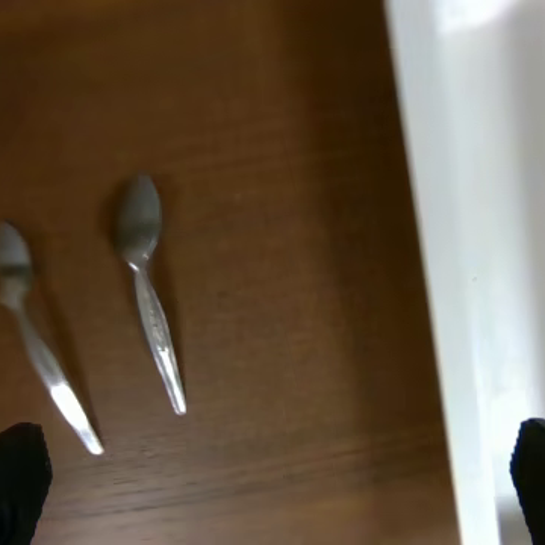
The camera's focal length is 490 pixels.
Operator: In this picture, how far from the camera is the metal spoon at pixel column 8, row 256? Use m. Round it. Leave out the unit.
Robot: 0.26
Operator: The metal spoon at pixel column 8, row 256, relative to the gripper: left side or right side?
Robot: left
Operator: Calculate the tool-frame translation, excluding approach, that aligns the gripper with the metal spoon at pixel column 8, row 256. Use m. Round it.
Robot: 0.15 left; 0.03 down
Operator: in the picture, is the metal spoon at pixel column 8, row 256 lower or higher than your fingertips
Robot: higher
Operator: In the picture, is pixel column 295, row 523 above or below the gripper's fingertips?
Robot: below
